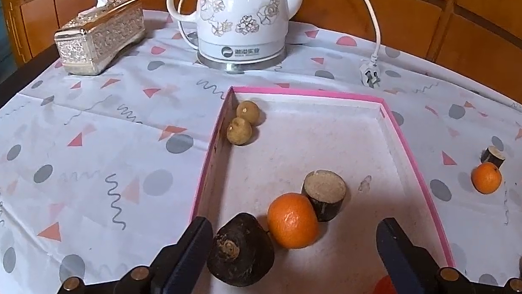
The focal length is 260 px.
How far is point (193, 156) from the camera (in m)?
0.25
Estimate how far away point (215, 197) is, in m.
0.21
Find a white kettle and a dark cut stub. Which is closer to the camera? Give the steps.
White kettle: pixel (242, 16), depth ≈ 32.2 cm
Dark cut stub: pixel (324, 194), depth ≈ 19.5 cm
Comparison: 19.5 < 32.2
Closer: dark cut stub
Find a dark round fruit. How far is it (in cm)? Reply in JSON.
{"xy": [240, 255], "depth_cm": 15.1}
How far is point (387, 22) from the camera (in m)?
0.43
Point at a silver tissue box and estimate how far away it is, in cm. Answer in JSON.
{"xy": [98, 37], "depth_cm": 32.5}
